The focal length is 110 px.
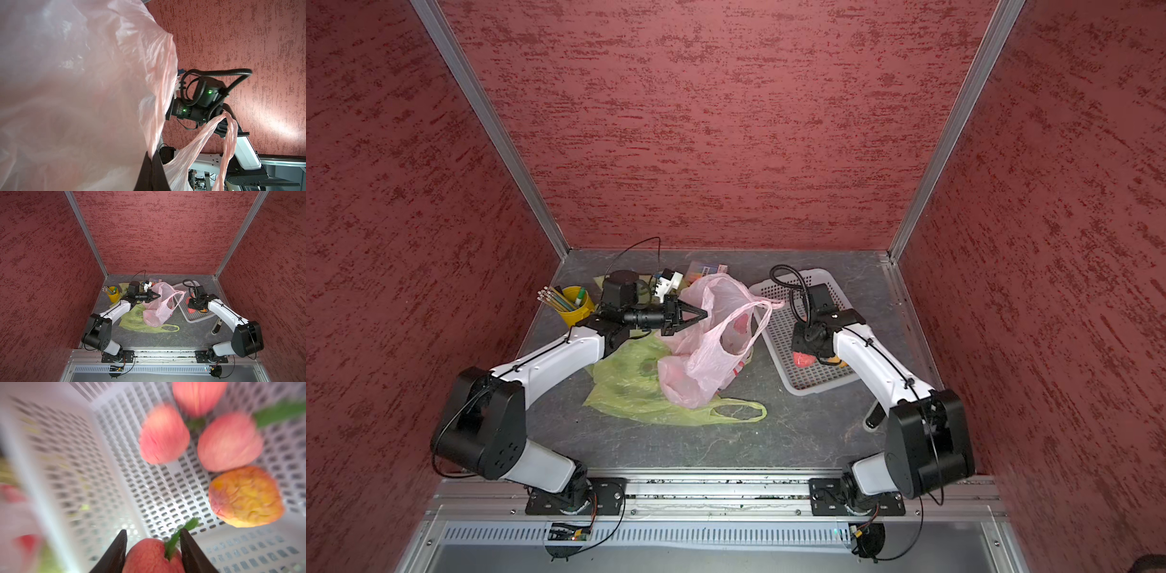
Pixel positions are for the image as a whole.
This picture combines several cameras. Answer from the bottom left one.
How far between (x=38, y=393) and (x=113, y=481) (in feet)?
0.438

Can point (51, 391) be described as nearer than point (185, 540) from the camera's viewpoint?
No

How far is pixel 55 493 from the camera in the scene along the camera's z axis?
109 millimetres

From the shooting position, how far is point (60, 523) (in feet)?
0.345

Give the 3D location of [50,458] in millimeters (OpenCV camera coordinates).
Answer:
(-110, -17, 117)

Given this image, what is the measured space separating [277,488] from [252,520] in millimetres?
35

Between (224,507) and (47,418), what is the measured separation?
230 millimetres

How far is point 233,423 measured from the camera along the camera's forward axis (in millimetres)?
104

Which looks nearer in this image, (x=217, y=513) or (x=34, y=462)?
(x=34, y=462)

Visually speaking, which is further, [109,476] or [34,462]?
[109,476]

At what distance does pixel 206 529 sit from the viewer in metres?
0.180

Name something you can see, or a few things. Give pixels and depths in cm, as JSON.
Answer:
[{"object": "rosy peach", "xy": [148, 555], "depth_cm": 7.3}]

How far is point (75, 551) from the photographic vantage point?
0.104m

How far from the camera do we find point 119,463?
0.630 ft

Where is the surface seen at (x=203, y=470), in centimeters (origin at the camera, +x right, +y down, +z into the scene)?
(8.2, -0.7, 16.8)

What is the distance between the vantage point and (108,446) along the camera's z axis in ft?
0.631

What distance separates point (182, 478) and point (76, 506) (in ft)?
0.488

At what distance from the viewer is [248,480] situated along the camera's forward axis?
0.356ft
